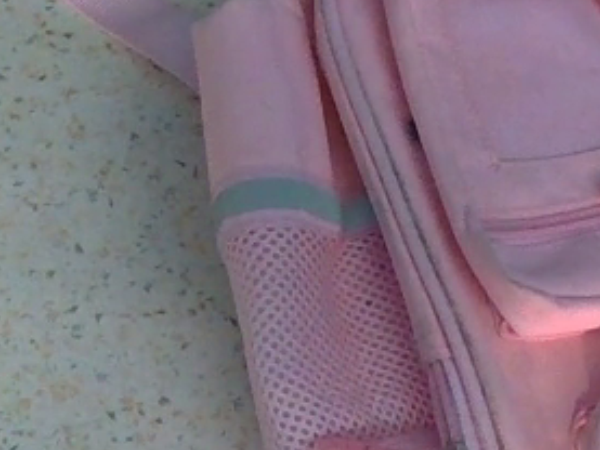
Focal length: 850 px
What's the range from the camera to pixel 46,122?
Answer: Its depth is about 0.323 m.
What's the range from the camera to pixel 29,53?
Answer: Its depth is about 0.334 m.
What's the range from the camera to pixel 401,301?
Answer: Its depth is about 0.266 m.
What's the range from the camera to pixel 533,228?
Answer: Its depth is about 0.257 m.
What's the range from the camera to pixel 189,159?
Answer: Its depth is about 0.327 m.
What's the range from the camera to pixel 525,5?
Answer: Its depth is about 0.311 m.
